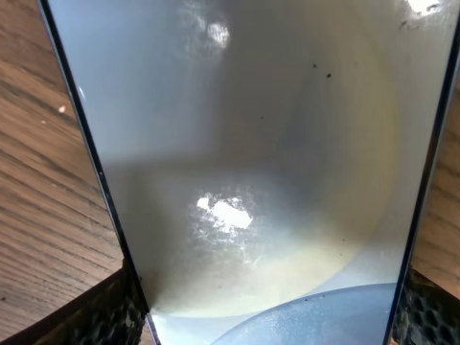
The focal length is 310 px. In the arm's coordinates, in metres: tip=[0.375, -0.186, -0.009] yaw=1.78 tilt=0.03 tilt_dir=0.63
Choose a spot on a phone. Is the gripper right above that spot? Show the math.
Phone: pixel (260, 104)
Spot straight below the gripper: (269, 283)
Offset right in the picture ≈ -0.002 m
Offset up in the picture ≈ 0.056 m
Picture right, in the arm's axes = (cos(yaw), sin(yaw)) = (cos(1.78), sin(1.78)) = (-0.208, 0.978)
Picture up, in the arm's axes = (-sin(yaw), cos(yaw)) = (-0.978, -0.208)
Move = offset right × picture right + offset up × picture up = -0.002 × (-0.208, 0.978) + 0.056 × (-0.978, -0.208) = (-0.054, -0.014) m
Target = tip + move = (0.375, -0.186) + (-0.054, -0.014) = (0.321, -0.200) m
Length of the move = √((-0.054)² + (-0.014)²) = 0.056 m
Lined up (within 0.02 m)? 0.056 ≥ 0.02, so no
